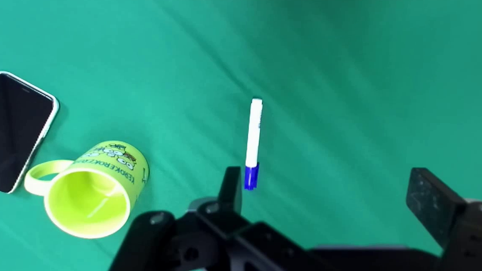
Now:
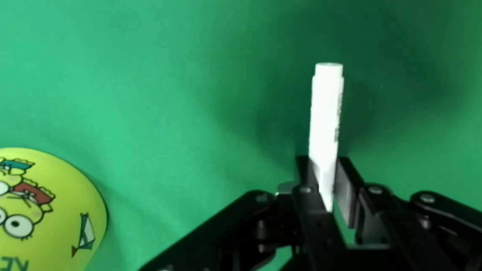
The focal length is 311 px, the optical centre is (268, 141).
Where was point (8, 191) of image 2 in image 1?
[123, 154]
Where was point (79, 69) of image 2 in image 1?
[148, 110]
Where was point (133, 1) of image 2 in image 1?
[172, 87]
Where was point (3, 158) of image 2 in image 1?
[114, 144]
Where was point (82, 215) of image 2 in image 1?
[143, 168]
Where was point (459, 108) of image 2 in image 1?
[298, 130]
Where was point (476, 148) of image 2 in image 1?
[308, 147]
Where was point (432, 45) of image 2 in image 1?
[284, 106]
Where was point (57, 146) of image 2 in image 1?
[133, 141]
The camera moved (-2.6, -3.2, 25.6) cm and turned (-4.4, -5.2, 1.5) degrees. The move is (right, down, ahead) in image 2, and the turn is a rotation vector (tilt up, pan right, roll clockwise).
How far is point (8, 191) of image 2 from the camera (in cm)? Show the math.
Same point in image 1: (123, 154)
Lens distortion: small
With the camera's turn undone = (123, 154) rotated by (4.4, 5.2, -1.5) degrees = (156, 133)
Disparity in x = 156 - 8 = 148 px
Pixels from centre = 156 - 268 = -112 px
Depth = (focal length * move right - pixels from centre * move ahead) / disparity = (311 * (-2.6) - (-112) * 25.6) / 148 = (-808.6 - (-2867.2)) / 148 = 2058.6 / 148 = 13.9 cm
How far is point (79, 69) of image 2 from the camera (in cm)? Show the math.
Same point in image 1: (148, 110)
Lens distortion: small
With the camera's turn undone = (148, 110) rotated by (4.4, 5.2, -1.5) degrees = (177, 90)
Disparity in x = 177 - 79 = 98 px
Pixels from centre = 177 - 268 = -91 px
Depth = (focal length * move right - pixels from centre * move ahead) / disparity = (311 * (-2.6) - (-91) * 25.6) / 98 = (-808.6 - (-2329.6)) / 98 = 1521 / 98 = 15.5 cm
